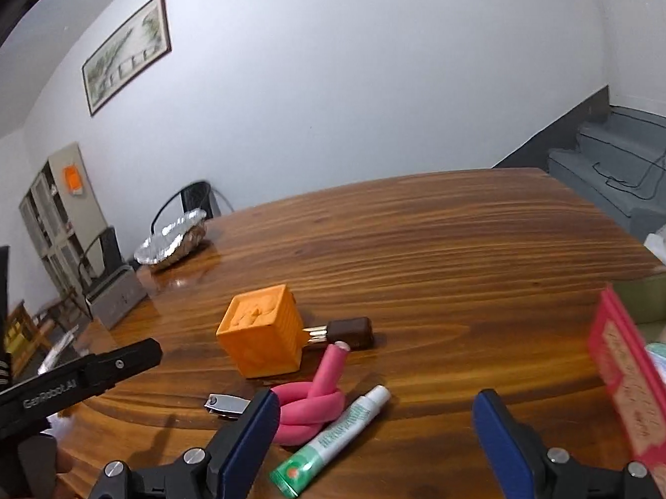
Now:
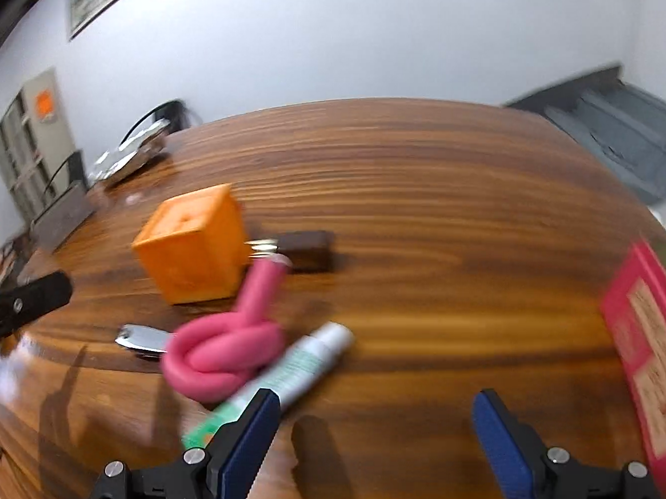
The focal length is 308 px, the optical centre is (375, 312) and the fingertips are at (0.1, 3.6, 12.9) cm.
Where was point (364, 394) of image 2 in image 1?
[402, 432]
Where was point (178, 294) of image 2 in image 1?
[253, 370]
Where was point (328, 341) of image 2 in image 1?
[373, 397]
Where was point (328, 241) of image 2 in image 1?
[369, 325]
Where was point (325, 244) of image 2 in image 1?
[367, 327]
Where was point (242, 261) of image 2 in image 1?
[303, 344]
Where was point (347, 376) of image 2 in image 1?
[389, 421]
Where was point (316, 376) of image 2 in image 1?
[366, 422]
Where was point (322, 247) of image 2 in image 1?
[365, 330]
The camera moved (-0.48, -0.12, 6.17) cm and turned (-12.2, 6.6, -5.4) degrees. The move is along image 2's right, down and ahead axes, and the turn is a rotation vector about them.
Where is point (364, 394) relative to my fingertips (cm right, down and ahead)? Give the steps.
Match in image 1: (402, 432)
Lens distortion: too large to triangulate
Estimated depth ~ 13.8 cm
Right of the camera = (x - centre x) * depth / focal length = (364 - 375) * 13.8 / 308 = -0.5 cm
Down from the camera = (y - centre y) * depth / focal length = (394 - 312) * 13.8 / 308 = 3.7 cm
Offset = (right, down, depth) - fingertips = (-0.5, 3.7, 13.8) - (0.1, 3.6, 12.9) = (-0.6, 0.1, 0.9) cm
If I closed now, would that point be between the fingertips? maybe
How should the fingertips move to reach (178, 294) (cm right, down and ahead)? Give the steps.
Match in image 1: (253, 370)
Lens distortion: too large to triangulate
Estimated depth ~ 17.1 cm
Right of the camera ~ -12.8 cm
Down from the camera ~ -1.1 cm
Offset = (right, down, depth) - fingertips = (-12.8, -1.1, 17.1) - (0.1, 3.6, 12.9) = (-12.9, -4.7, 4.2) cm
If I closed now, would that point be between the fingertips? no
